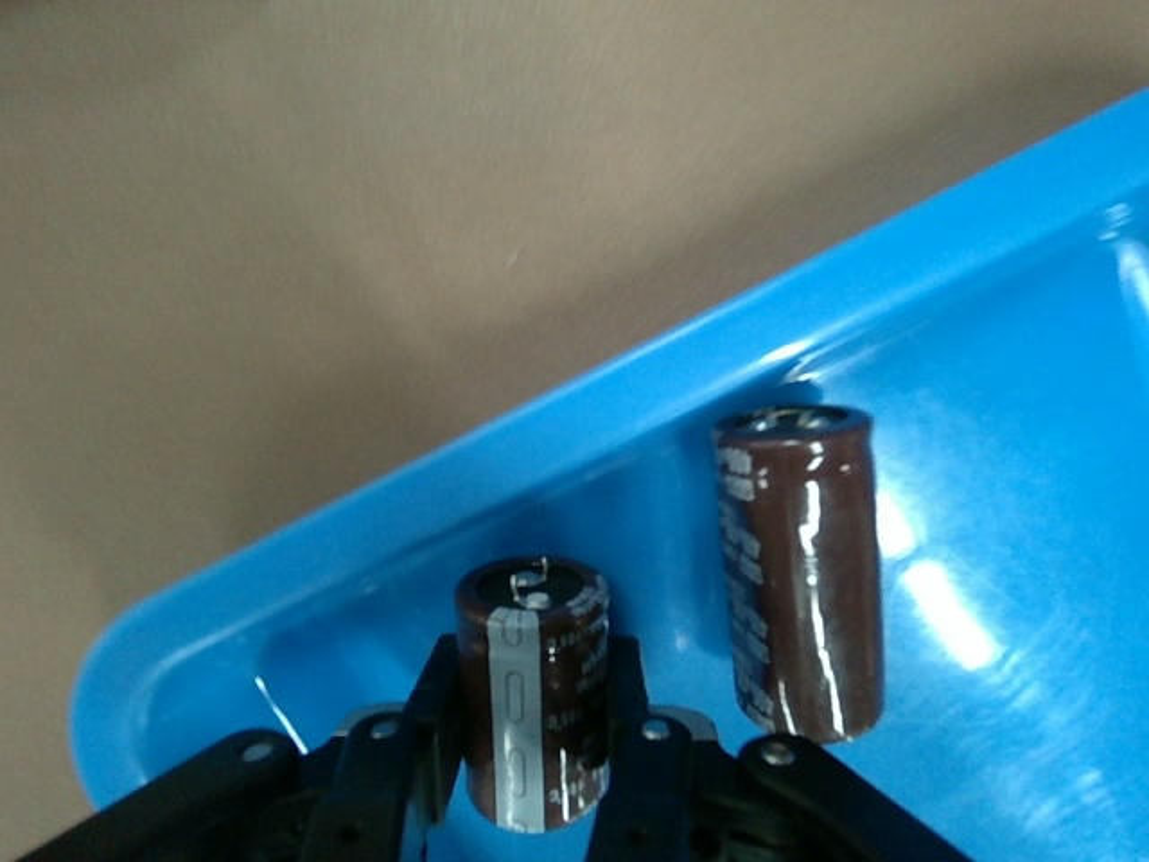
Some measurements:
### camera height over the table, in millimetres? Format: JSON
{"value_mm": 146}

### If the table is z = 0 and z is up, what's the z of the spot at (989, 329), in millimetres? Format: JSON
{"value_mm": 0}

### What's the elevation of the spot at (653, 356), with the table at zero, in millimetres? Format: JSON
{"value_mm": 27}

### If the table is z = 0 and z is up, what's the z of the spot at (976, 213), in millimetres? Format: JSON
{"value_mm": 26}

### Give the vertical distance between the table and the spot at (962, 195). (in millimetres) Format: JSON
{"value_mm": 25}

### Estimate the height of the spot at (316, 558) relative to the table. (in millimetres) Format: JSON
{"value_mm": 28}

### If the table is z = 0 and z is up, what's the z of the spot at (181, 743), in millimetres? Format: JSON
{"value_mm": 23}

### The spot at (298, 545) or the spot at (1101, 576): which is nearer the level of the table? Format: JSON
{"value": "spot at (1101, 576)"}

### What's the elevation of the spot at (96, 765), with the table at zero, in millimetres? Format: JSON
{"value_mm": 33}

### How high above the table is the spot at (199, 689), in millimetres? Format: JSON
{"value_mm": 16}

